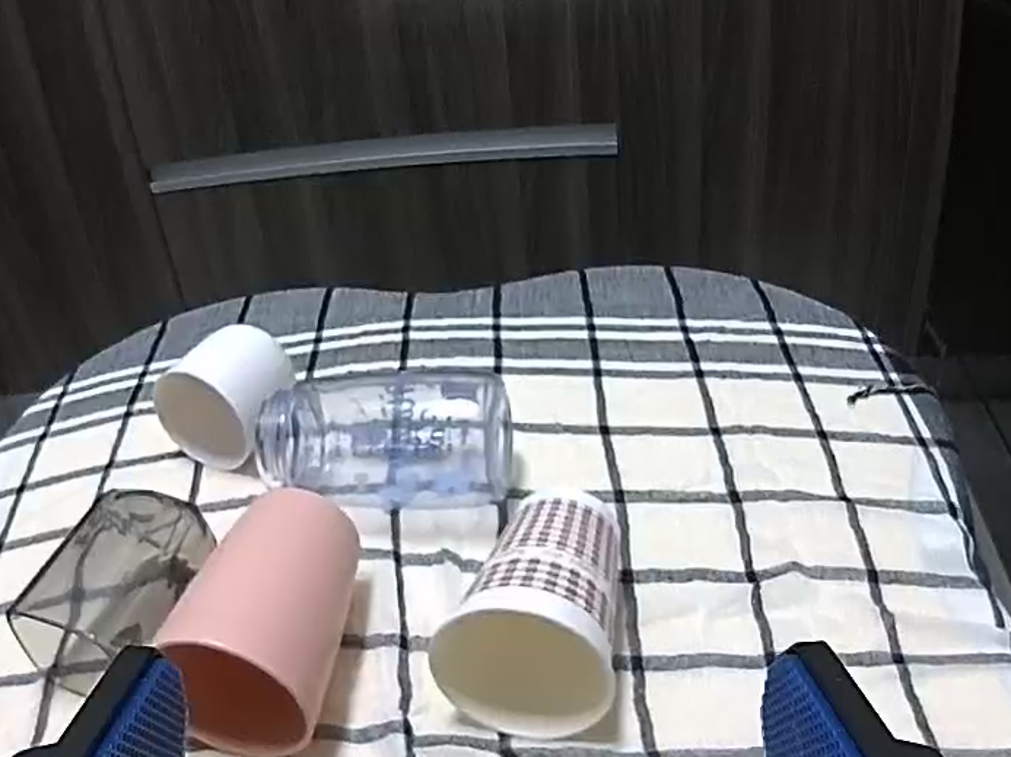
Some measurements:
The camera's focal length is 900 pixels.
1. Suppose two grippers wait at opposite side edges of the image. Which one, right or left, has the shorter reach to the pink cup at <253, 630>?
left
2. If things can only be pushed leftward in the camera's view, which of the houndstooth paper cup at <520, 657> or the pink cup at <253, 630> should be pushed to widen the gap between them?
the pink cup
